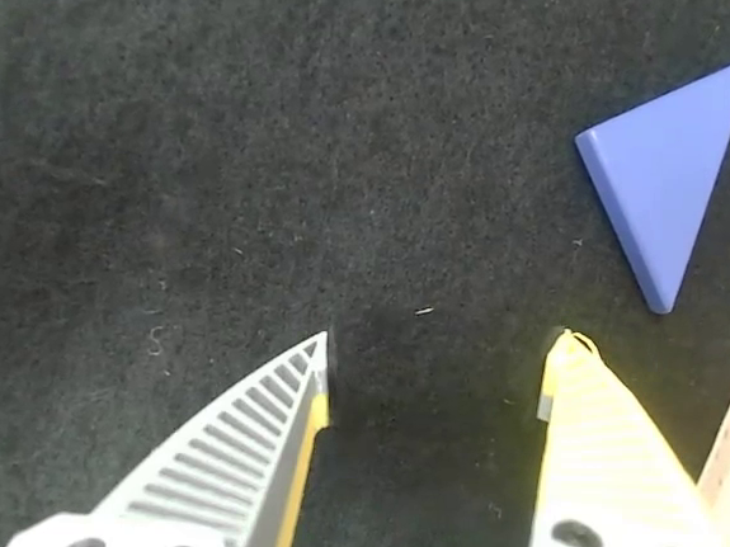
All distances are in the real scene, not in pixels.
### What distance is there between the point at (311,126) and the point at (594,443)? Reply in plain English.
The direct distance between the point at (311,126) and the point at (594,443) works out to 9.3 cm.

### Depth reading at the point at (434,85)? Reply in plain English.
The point at (434,85) has a depth from the camera of 14.2 cm.

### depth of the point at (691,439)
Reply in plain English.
The distance between the camera and the point at (691,439) comes out to 14.7 cm.

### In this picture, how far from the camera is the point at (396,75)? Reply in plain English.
The scene depth at the point at (396,75) is 14.2 cm.

